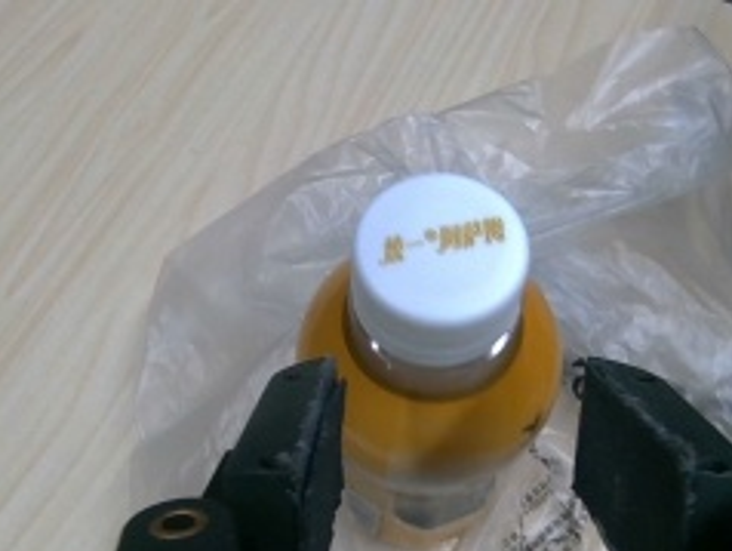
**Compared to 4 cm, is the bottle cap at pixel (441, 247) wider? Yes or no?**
no

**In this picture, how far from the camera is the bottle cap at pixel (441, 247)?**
11 cm

